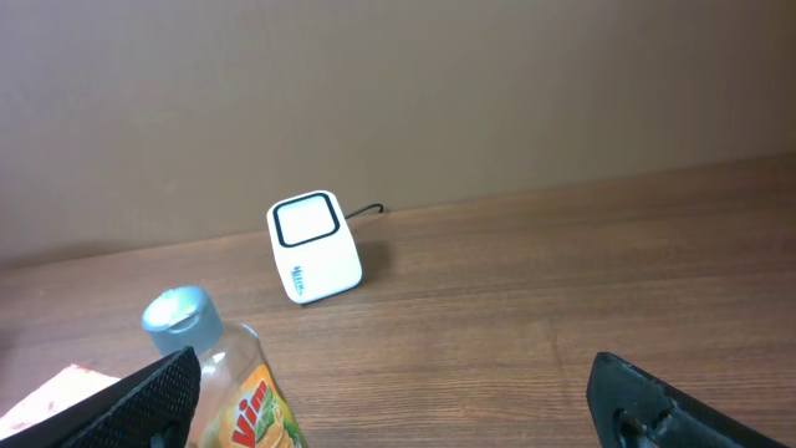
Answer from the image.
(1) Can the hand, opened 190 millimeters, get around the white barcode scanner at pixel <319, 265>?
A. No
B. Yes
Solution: B
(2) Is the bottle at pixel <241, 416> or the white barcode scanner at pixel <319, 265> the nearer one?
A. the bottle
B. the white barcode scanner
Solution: A
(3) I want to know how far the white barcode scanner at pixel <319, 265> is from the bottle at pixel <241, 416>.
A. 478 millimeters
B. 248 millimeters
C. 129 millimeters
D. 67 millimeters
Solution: B
